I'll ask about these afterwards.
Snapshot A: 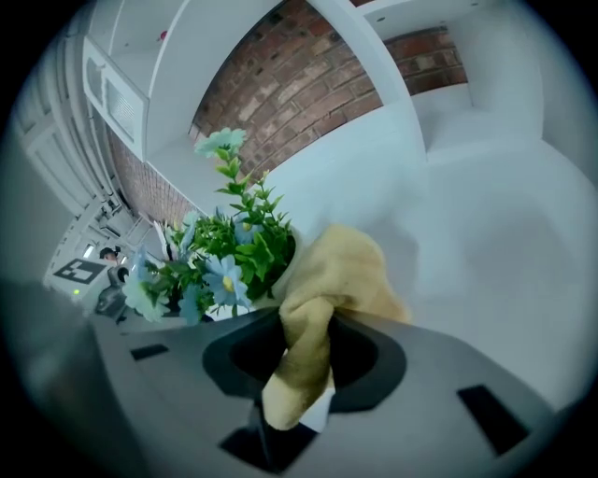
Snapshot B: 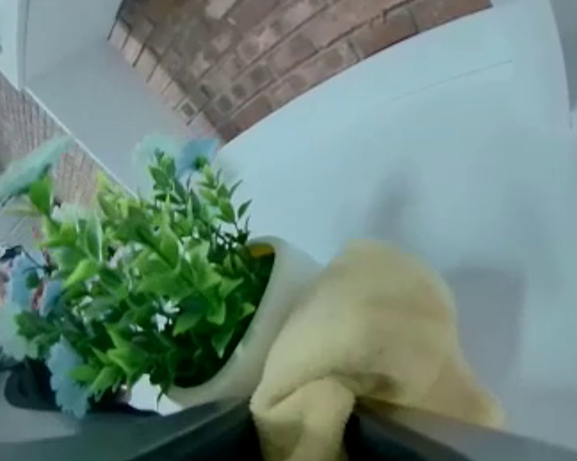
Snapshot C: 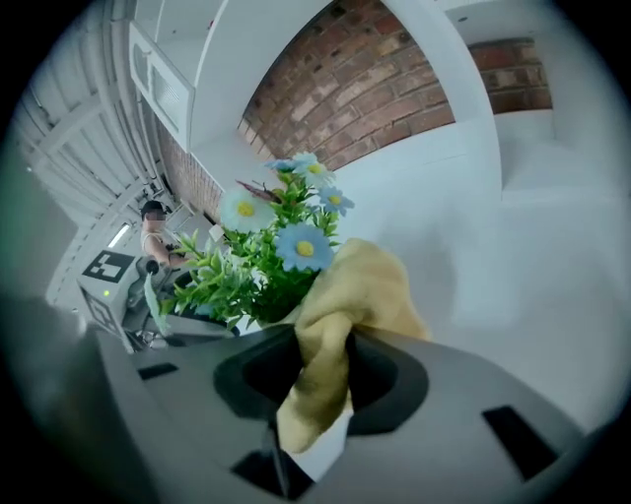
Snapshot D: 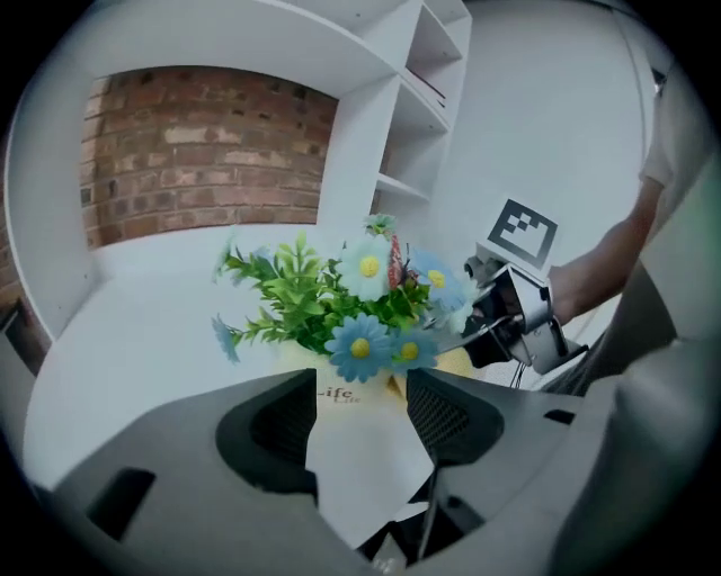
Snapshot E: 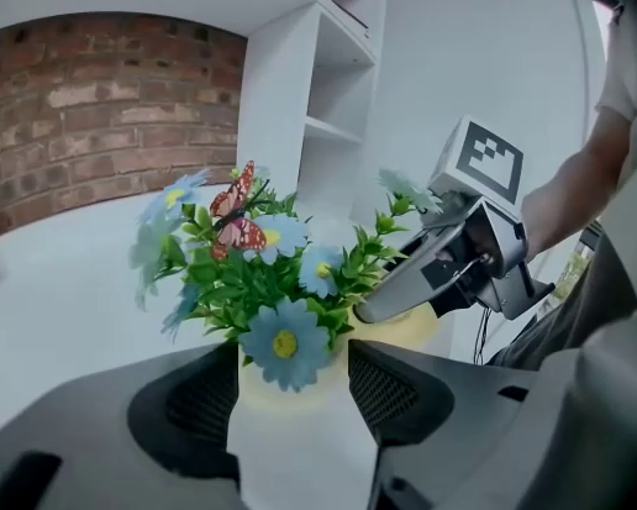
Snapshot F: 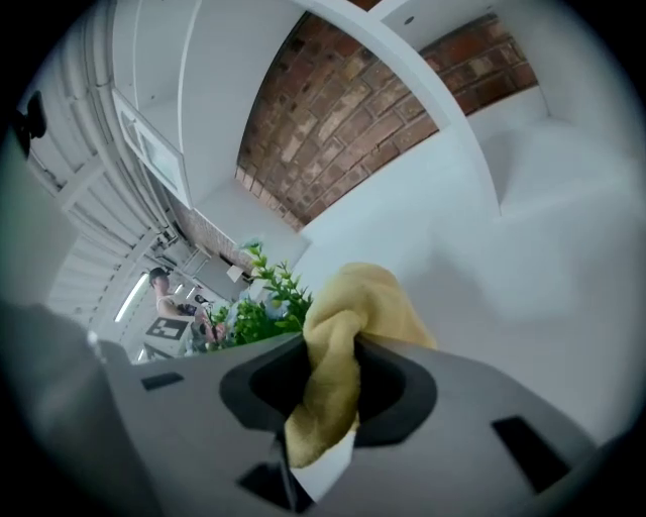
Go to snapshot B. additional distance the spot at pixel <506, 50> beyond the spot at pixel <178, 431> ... 22.2 cm
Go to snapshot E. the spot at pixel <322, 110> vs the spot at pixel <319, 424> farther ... the spot at pixel <322, 110>
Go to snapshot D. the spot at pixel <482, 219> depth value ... 41.6 cm
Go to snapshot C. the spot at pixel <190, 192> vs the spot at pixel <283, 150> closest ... the spot at pixel <283, 150>
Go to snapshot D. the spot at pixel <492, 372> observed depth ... 23.8 cm
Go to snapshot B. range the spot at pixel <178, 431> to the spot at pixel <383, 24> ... 59.4 cm
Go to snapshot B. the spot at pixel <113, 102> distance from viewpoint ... 56.5 cm
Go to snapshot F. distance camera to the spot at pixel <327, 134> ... 41.2 cm
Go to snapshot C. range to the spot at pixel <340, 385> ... 7.9 cm
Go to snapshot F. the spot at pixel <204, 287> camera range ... 206.1 cm
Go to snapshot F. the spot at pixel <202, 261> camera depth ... 271.6 cm
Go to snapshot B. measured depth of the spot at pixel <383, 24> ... 41.5 cm
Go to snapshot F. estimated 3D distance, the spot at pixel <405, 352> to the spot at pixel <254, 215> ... 74.8 cm
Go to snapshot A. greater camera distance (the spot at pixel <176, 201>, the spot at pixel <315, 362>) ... the spot at pixel <176, 201>
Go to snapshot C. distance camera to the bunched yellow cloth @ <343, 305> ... 9.0 cm
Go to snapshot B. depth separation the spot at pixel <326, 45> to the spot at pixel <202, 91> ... 20.1 cm
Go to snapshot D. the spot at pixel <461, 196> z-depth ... 44.5 cm
